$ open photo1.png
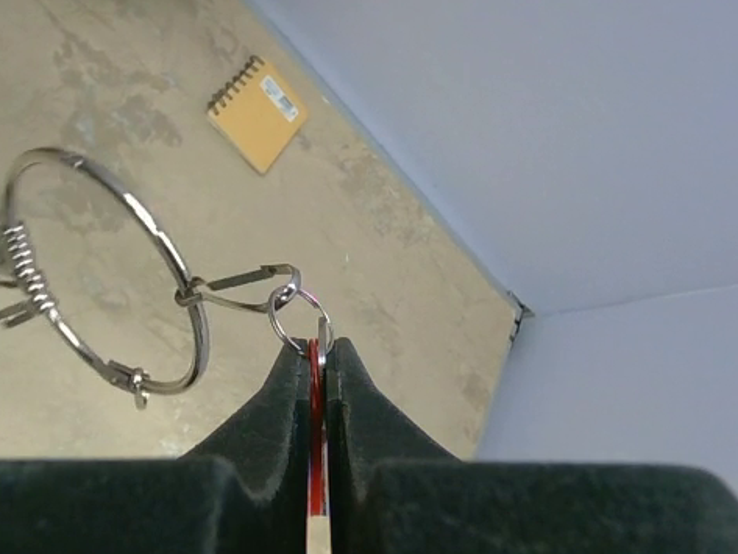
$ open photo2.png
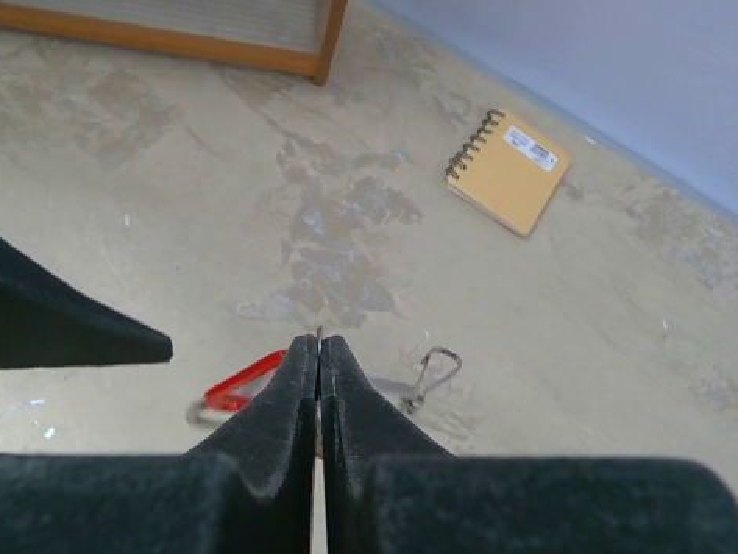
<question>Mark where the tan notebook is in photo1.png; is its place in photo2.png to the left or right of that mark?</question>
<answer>right</answer>
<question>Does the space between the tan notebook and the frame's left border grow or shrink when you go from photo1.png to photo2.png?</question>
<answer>grow</answer>
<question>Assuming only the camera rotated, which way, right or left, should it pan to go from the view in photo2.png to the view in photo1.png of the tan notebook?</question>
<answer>right</answer>
